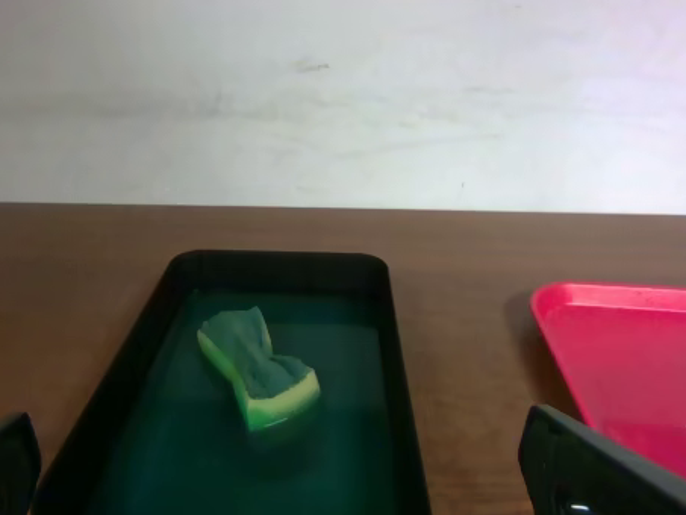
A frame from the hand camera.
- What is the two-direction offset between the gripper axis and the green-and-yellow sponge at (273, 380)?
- 0.6 cm left and 13.9 cm down
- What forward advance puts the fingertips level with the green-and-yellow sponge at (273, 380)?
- 18.4 cm
